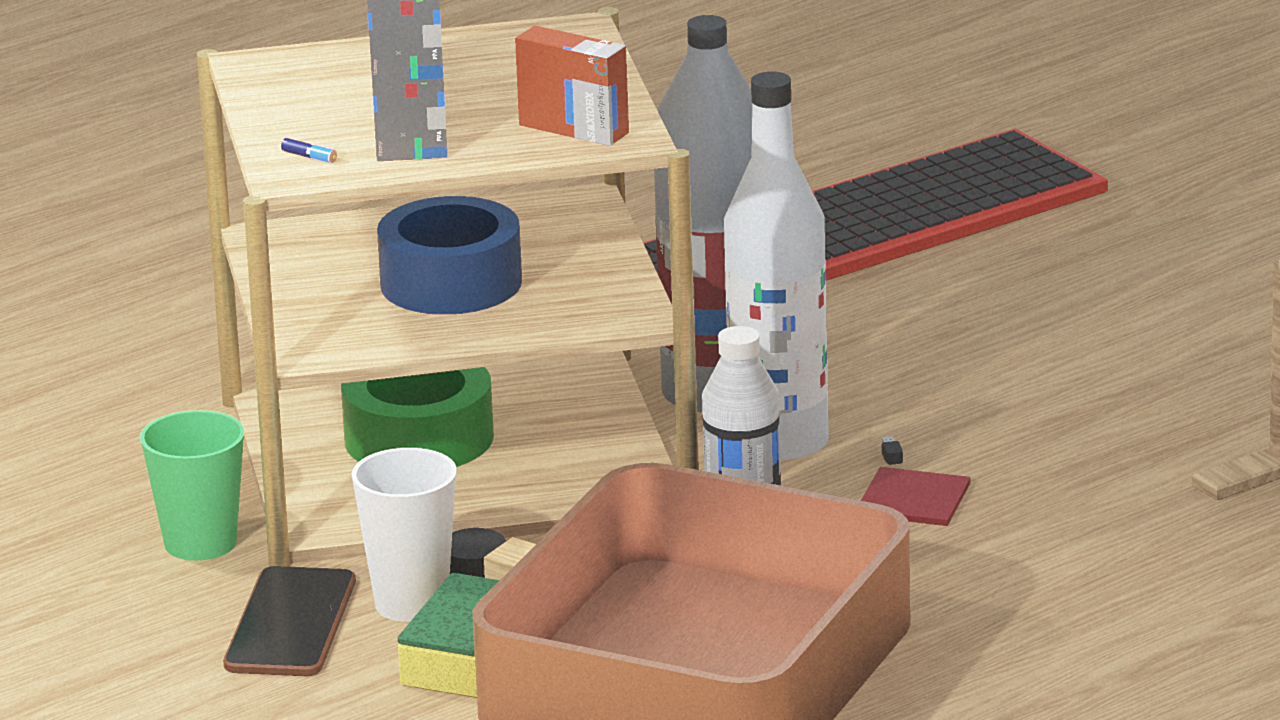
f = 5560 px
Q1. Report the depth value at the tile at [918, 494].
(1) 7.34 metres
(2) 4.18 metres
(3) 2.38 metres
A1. 2

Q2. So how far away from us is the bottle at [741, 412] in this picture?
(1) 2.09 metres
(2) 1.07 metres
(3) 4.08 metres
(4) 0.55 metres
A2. 3

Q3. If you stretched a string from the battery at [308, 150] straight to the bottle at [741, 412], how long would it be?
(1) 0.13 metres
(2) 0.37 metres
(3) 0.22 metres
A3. 2

